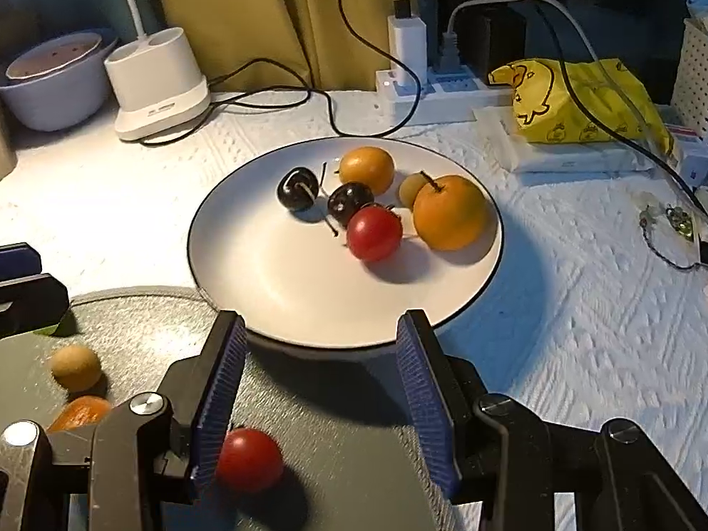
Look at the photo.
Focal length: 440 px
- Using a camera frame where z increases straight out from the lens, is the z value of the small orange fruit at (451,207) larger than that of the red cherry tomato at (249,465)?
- Yes.
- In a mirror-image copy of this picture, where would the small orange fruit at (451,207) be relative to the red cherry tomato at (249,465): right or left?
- Left.
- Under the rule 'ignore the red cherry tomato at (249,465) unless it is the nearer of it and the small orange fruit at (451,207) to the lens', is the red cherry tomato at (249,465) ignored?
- No.
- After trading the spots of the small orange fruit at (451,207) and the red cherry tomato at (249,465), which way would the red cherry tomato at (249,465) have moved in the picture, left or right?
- Right.
